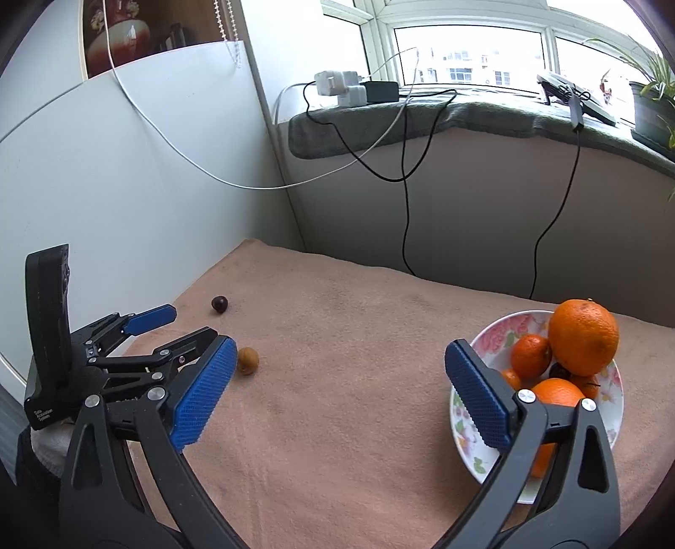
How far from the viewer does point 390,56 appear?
0.809 meters

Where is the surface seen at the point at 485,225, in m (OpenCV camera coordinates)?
(0.228, -0.065, 0.356)

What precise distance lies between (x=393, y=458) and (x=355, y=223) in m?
0.407

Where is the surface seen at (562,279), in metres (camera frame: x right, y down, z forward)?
(0.380, 0.022, 0.321)

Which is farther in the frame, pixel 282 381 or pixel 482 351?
pixel 282 381

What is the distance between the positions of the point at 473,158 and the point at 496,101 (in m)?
0.102

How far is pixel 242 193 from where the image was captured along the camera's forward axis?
44.9cm

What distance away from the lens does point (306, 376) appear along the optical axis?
240mm

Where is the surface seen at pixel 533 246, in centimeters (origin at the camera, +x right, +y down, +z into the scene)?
(30.7, -3.2, 32.6)

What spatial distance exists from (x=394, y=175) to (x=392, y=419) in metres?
0.342

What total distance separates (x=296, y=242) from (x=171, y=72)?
0.462m

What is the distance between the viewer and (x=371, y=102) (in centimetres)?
38.2

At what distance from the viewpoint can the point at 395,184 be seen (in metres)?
0.400

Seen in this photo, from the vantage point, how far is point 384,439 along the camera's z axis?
0.178 metres

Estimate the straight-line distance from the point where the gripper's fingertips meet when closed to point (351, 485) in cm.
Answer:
13.6

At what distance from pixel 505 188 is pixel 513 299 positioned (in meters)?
0.163

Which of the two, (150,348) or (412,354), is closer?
(412,354)

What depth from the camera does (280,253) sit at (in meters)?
0.420

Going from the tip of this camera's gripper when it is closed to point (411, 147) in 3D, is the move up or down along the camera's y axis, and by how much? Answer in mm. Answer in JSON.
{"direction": "up", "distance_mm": 214}

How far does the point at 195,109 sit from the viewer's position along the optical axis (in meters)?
0.313

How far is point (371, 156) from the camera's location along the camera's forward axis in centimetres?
39.1

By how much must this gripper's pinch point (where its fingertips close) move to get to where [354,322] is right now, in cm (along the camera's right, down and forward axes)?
(1.6, 2.4, 15.2)

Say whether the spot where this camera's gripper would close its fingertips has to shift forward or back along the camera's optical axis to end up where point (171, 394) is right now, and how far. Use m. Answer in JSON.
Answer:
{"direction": "back", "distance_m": 0.064}

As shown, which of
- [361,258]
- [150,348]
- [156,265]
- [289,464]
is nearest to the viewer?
[289,464]

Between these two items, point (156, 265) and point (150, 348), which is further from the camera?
point (156, 265)

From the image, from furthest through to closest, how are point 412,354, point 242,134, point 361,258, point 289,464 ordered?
point 361,258, point 242,134, point 412,354, point 289,464

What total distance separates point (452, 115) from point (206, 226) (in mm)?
416
